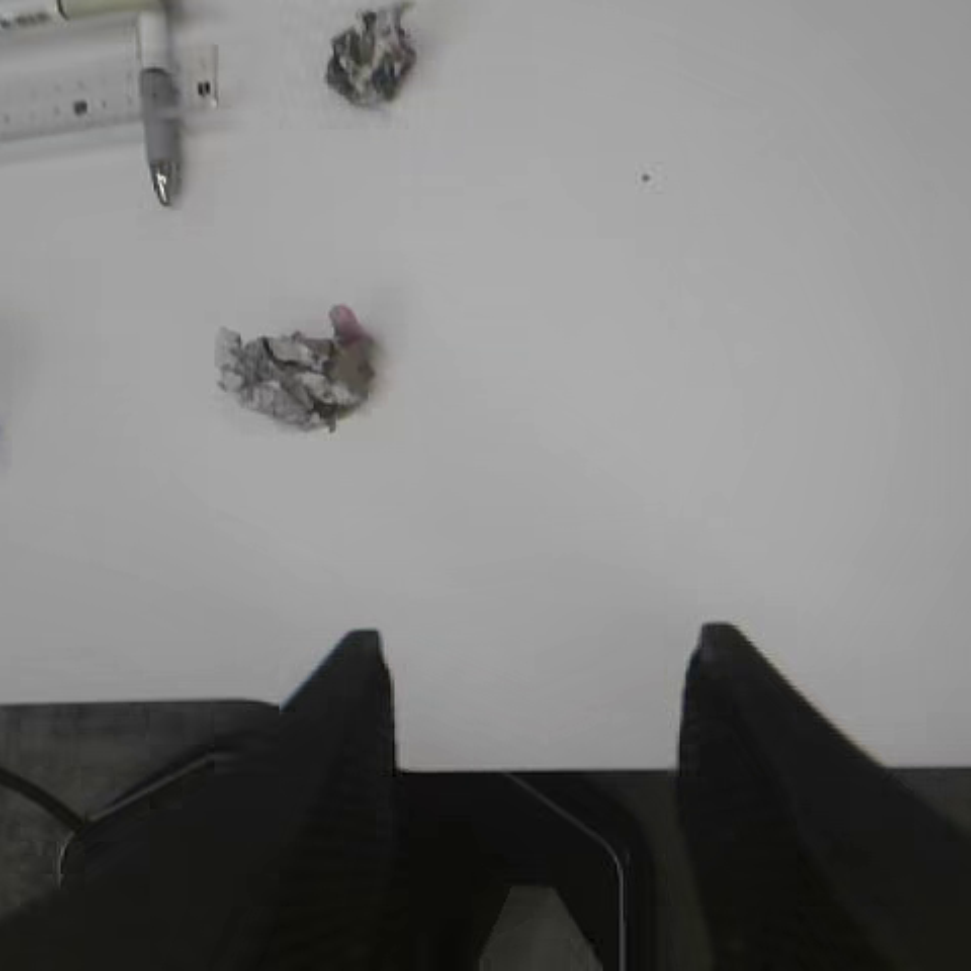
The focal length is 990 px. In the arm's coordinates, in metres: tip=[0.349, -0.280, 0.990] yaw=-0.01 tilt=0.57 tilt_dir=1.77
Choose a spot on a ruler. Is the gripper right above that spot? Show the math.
Ruler: at (9, 110)
Going straight down, the gripper lands at: (606, 604)
Error right in the image ≈ -0.234 m
Error up in the image ≈ 0.195 m
Image right, in the arm's axes = (cos(yaw), sin(yaw)) = (cos(-0.01), sin(-0.01)) = (1.000, -0.010)
Image up, in the arm's axes = (-sin(yaw), cos(yaw)) = (0.010, 1.000)
Move = error right × image right + error up × image up = -0.234 × (1.000, -0.010) + 0.195 × (0.010, 1.000) = (-0.232, 0.197) m
Target = tip + move = (0.349, -0.280) + (-0.232, 0.197) = (0.117, -0.083) m
Length of the move = √((-0.232)² + 0.197²) = 0.304 m
Lined up (within 0.02 m)? 0.304 ≥ 0.02, so no
